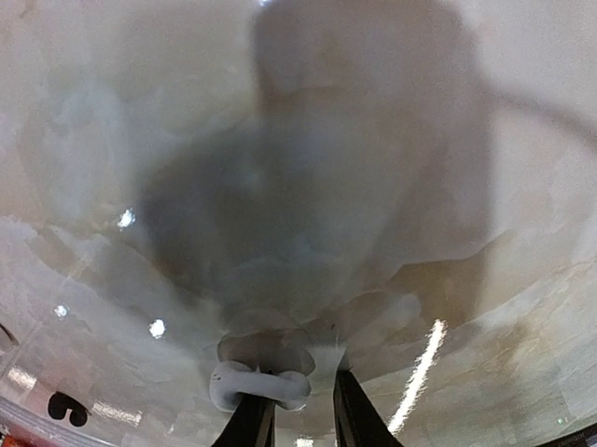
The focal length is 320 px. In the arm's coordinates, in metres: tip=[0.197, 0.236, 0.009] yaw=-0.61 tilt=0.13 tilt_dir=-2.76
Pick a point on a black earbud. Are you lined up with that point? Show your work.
Black earbud: pixel (61, 402)
Going straight down, the gripper lands at: (303, 385)
Error right in the picture ≈ -0.145 m
Error up in the picture ≈ -0.063 m
Picture right, in the arm's axes = (cos(yaw), sin(yaw)) = (cos(-0.61), sin(-0.61)) = (0.820, -0.573)
Picture up, in the arm's axes = (-sin(yaw), cos(yaw)) = (0.573, 0.820)
Move = error right × picture right + error up × picture up = -0.145 × (0.820, -0.573) + (-0.063) × (0.573, 0.820) = (-0.155, 0.031) m
New position = tip + move = (0.197, 0.236) + (-0.155, 0.031) = (0.042, 0.267) m
Length of the move = √((-0.155)² + 0.031²) = 0.158 m
Lined up (within 0.02 m)? 0.158 ≥ 0.02, so no
